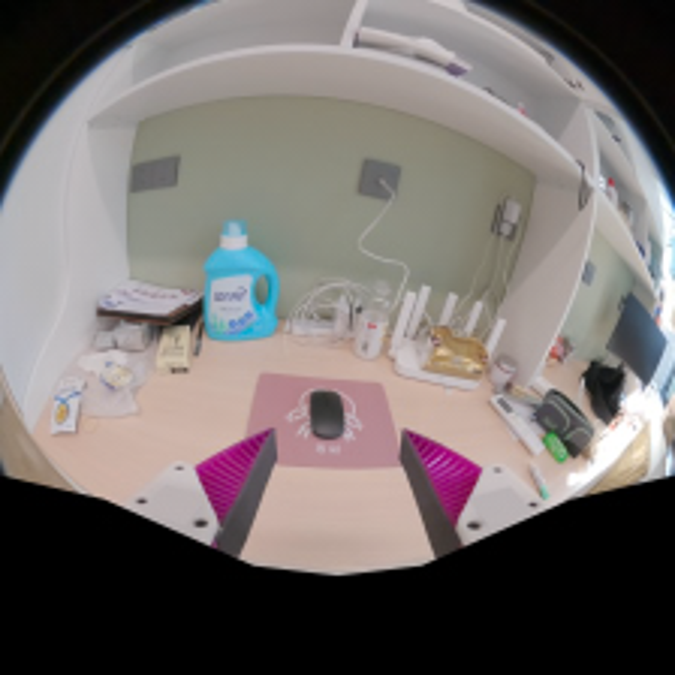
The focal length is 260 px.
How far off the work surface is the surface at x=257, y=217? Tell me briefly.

It's 27.5 cm up.

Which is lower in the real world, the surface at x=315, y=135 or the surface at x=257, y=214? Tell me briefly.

It's the surface at x=257, y=214.

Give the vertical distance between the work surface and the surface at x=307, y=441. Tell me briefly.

It's 0.0 cm up.

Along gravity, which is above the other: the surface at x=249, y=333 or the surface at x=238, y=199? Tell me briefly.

The surface at x=238, y=199 is higher.

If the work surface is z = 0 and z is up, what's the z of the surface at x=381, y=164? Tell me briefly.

Its height is 44.7 cm.

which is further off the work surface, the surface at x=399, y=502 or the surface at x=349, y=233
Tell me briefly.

It's the surface at x=349, y=233.

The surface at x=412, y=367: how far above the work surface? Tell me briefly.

Its height is 3.0 cm.

